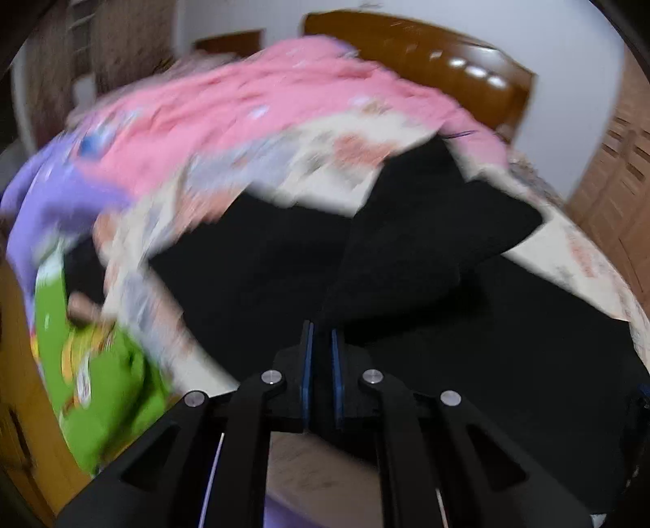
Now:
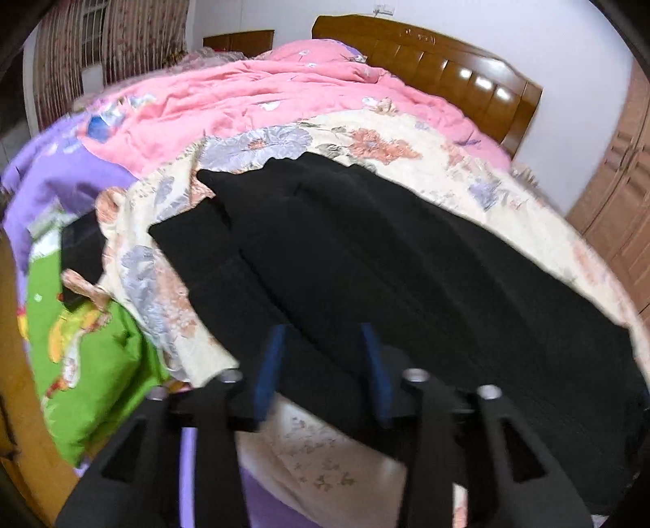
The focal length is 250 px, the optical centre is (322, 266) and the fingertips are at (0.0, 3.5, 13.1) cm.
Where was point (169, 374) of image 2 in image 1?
[171, 390]
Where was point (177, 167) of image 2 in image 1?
[164, 192]
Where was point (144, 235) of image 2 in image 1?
[139, 263]
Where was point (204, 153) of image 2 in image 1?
[190, 174]
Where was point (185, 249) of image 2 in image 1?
[179, 275]
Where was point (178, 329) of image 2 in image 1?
[176, 349]
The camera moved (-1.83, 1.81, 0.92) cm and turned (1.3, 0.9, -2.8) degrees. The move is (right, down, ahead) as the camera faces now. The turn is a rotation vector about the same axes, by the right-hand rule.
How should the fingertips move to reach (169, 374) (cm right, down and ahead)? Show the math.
Same point in image 1: (171, 390)
Lens distortion: too large to triangulate
Estimated depth ≈ 15.8 cm
Right of the camera ≈ -12.2 cm
Down from the camera ≈ 8.6 cm
From the fingertips = (right, down, depth) − fingertips = (-12.2, 8.6, 15.8) − (0.0, 3.5, 13.1) = (-12.2, 5.1, 2.7) cm
Between the fingers? no
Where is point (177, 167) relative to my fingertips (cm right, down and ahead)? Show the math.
Same point in image 1: (164, 192)
Lens distortion: too large to triangulate
Estimated depth ≈ 19.4 cm
Right of the camera ≈ -13.8 cm
Down from the camera ≈ -9.4 cm
From the fingertips = (right, down, depth) − fingertips = (-13.8, -9.4, 19.4) − (0.0, 3.5, 13.1) = (-13.8, -12.9, 6.3) cm
Between the fingers? no
